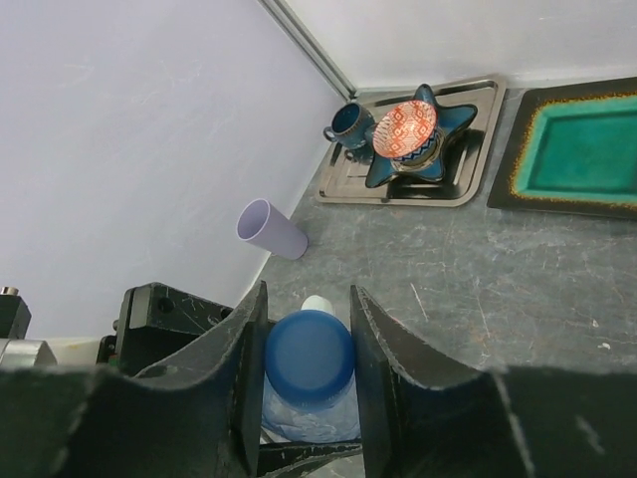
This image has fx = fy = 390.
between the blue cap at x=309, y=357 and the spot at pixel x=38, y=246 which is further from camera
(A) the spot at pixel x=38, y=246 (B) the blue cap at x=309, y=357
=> A
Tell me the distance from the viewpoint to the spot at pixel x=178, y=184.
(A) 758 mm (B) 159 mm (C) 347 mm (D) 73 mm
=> A
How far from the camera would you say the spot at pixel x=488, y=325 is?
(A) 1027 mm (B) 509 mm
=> B
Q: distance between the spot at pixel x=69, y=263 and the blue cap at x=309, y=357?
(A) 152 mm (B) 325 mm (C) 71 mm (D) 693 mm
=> D
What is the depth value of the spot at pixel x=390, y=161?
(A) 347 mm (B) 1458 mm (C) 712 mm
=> C
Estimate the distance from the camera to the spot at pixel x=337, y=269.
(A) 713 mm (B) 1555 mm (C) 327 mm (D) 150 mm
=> A
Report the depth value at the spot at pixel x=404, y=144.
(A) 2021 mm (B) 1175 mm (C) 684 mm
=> C
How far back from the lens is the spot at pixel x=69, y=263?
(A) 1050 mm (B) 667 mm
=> B
